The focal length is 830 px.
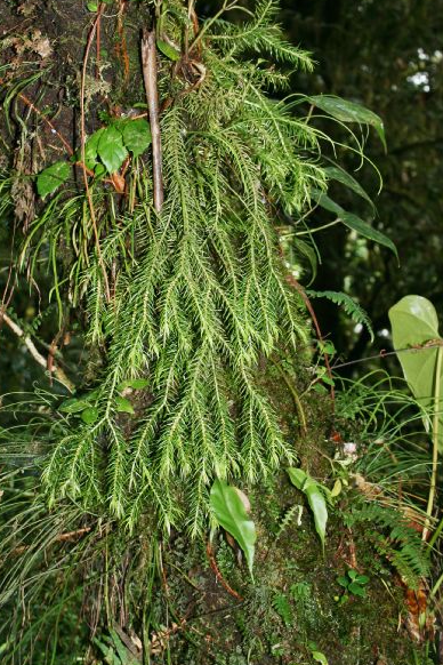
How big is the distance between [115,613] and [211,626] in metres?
0.15

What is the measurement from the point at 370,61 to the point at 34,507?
3113 millimetres

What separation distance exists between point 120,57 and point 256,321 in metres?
0.37

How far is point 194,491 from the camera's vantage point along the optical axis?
0.96m

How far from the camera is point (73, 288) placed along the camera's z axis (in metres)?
1.06

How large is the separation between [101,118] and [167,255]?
19 cm

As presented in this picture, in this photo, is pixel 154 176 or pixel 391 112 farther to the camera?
pixel 391 112

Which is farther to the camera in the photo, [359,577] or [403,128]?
[403,128]

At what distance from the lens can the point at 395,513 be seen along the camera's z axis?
1.11 metres

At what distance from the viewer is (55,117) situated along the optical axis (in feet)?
3.38

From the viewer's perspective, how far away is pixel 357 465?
1.15 m

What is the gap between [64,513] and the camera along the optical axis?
111 centimetres

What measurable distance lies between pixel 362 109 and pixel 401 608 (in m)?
0.67

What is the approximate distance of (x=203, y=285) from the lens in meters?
0.98

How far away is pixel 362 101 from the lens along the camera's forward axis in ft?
11.7

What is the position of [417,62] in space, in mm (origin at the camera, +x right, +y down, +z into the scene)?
(888, -1225, 3724)

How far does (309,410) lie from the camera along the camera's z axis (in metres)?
1.09

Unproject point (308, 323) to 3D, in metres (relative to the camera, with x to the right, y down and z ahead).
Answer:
(0.11, -0.01, 1.06)

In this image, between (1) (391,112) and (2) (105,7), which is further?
(1) (391,112)

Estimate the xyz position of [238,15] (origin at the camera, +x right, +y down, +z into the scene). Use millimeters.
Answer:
(55, -1052, 2704)

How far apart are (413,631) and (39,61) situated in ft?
2.85
